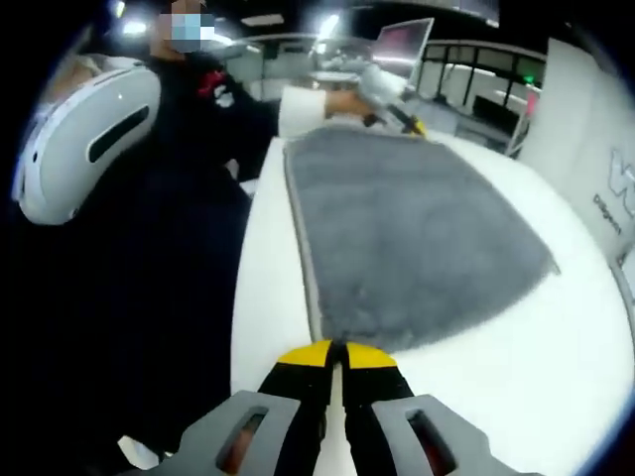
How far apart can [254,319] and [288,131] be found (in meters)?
0.35

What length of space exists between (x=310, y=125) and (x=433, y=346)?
1.318 feet

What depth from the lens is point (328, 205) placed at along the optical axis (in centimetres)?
19.7

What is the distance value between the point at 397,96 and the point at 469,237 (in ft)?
0.91

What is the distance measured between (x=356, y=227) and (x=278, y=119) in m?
0.31

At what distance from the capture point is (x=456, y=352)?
117 mm

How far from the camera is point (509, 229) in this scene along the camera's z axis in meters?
0.21

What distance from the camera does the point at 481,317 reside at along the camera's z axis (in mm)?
132

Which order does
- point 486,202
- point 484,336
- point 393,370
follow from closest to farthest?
point 393,370
point 484,336
point 486,202

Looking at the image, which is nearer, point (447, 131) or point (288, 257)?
point (288, 257)

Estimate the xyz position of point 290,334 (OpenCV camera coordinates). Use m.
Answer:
(-0.026, 0.056, 0.124)

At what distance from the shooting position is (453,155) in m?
0.36

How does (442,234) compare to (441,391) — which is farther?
(442,234)

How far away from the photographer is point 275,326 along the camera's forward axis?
12.7 centimetres

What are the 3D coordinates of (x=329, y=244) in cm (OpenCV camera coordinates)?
(-0.1, -0.2, 16.7)

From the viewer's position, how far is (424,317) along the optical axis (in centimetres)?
12.9

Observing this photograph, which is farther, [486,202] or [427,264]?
[486,202]

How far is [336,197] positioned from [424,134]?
13.10 inches

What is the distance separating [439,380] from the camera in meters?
0.10

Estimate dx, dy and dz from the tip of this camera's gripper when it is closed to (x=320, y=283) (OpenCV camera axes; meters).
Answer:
(-0.018, -0.030, 0.017)

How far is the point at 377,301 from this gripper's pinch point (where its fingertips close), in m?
0.03

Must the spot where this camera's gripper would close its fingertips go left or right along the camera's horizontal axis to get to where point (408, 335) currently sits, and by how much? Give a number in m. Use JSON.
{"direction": "right", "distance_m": 0.039}

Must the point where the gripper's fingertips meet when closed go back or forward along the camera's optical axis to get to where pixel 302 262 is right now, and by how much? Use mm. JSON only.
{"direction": "forward", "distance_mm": 36}

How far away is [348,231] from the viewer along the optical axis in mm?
176

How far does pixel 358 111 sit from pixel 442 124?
1.93 metres

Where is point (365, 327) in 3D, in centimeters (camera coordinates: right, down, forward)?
(2.1, 5.0, 12.3)

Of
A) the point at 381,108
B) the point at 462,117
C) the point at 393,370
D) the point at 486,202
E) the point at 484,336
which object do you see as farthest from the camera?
the point at 462,117
